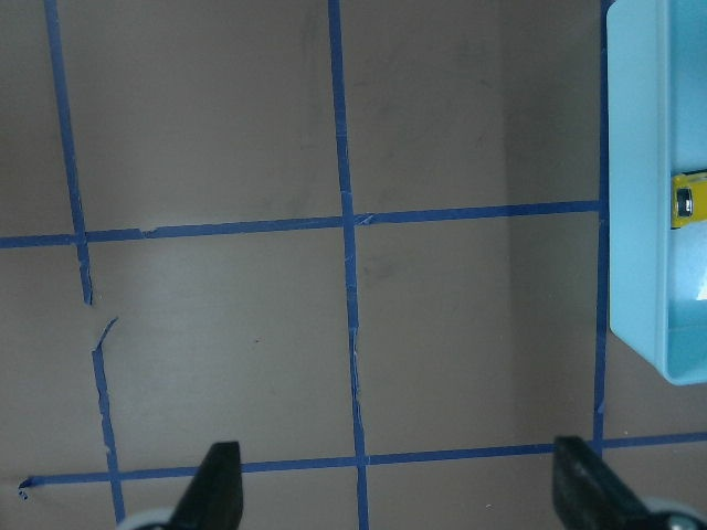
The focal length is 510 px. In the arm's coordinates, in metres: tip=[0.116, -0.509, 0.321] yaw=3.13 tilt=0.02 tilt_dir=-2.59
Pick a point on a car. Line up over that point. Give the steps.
Car: at (688, 193)
Spot straight below the gripper: (362, 292)
Offset right in the image ≈ 0.280 m
Offset up in the image ≈ 0.086 m
Image right, in the arm's axes = (cos(yaw), sin(yaw)) = (cos(3.13), sin(3.13)) = (-1.000, 0.012)
Image up, in the arm's axes = (-sin(yaw), cos(yaw)) = (-0.012, -1.000)
Move = offset right × image right + offset up × image up = 0.280 × (-1.000, 0.012) + 0.086 × (-0.012, -1.000) = (-0.281, -0.083) m
New position = tip + move = (0.116, -0.509) + (-0.281, -0.083) = (-0.165, -0.592) m
Distance to move = √((-0.281)² + (-0.083)²) = 0.293 m
Already lined up (within 0.02 m)? 0.293 ≥ 0.02, so no
